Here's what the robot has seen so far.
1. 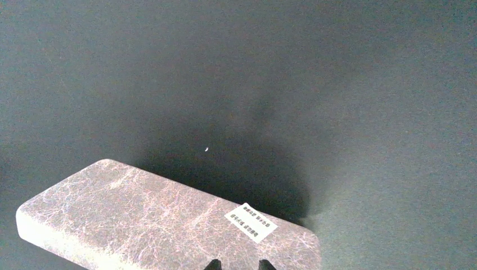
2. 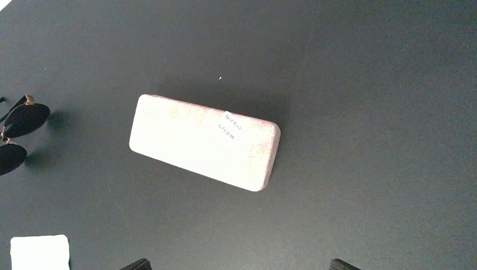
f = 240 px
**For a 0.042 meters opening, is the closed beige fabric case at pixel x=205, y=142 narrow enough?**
no

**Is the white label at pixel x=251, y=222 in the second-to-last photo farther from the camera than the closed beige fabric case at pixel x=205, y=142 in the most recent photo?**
no

